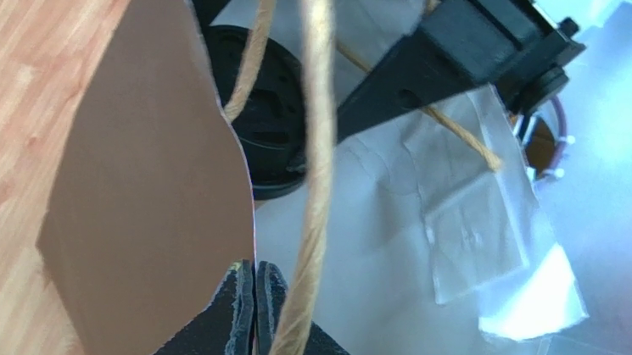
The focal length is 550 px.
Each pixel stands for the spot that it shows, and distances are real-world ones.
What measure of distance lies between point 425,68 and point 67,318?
0.322 m

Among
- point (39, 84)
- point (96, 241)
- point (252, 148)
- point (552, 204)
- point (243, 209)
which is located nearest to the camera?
point (243, 209)

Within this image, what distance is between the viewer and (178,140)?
183 mm

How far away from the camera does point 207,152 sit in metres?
0.170

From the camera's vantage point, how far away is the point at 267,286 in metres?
0.122

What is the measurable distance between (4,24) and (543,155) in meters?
0.508

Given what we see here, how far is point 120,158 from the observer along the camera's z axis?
0.734 ft

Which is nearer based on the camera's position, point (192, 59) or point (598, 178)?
point (192, 59)

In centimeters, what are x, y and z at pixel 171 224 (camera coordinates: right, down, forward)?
(-5.3, 1.7, 19.7)

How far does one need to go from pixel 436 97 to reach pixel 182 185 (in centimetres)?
8.7

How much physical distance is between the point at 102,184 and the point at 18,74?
27.2cm

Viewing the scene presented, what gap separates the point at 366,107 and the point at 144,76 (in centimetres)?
7.9

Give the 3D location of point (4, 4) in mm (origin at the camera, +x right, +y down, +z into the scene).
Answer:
(-280, -156, 476)

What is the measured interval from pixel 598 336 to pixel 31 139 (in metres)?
0.497

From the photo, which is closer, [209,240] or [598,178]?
[209,240]

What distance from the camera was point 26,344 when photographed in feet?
1.170

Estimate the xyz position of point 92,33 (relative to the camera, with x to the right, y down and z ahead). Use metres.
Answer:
(-0.202, -0.131, 0.487)

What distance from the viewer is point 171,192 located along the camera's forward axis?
0.194 meters

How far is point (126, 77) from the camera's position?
8.08 inches

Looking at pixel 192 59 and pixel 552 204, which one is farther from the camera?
pixel 552 204

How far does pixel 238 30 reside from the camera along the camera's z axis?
25.2cm

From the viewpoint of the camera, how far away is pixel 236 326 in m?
0.098

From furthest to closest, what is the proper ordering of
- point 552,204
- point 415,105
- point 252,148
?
1. point 552,204
2. point 252,148
3. point 415,105
